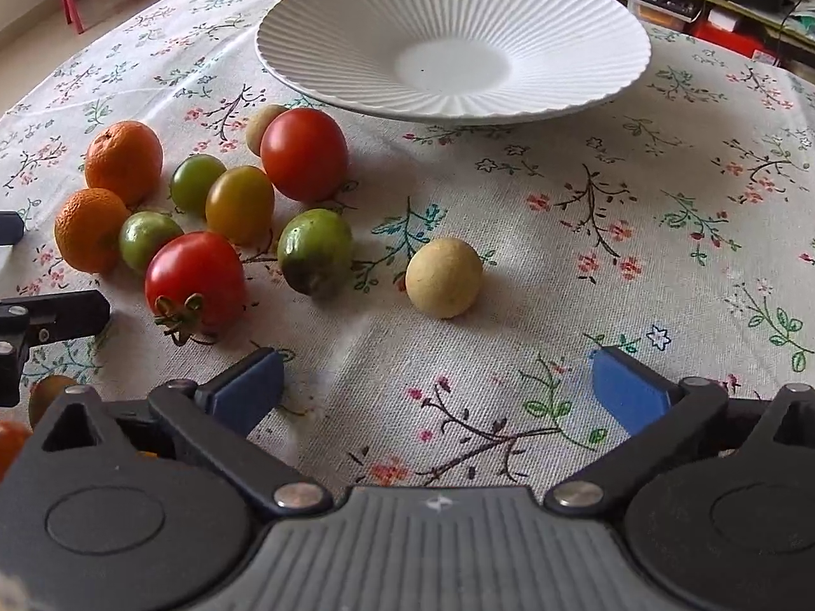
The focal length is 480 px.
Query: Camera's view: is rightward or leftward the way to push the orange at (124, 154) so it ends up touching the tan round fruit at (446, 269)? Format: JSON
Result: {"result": "rightward"}
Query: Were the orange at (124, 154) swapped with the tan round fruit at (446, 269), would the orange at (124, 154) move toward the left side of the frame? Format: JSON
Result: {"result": "no"}
